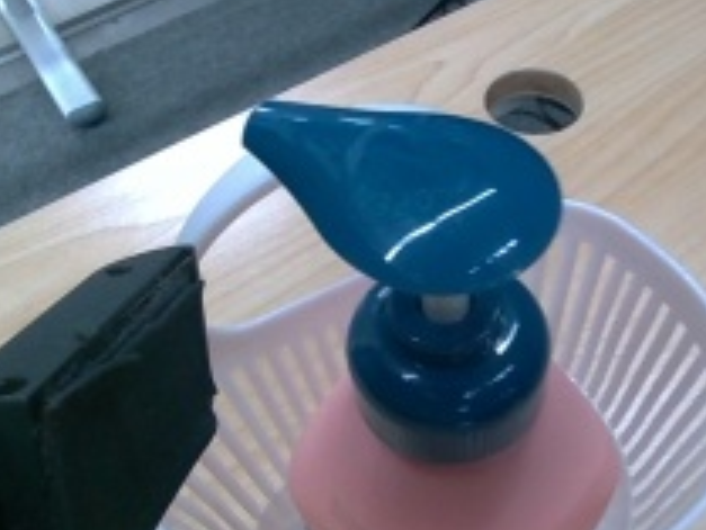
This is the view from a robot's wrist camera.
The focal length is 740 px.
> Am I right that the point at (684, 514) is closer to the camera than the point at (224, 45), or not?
yes
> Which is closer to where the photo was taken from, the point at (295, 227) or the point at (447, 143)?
point at (447, 143)
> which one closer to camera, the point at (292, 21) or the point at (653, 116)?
point at (653, 116)
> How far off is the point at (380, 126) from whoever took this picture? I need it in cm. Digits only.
10.4
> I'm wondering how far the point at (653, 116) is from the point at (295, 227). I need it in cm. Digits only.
17.9
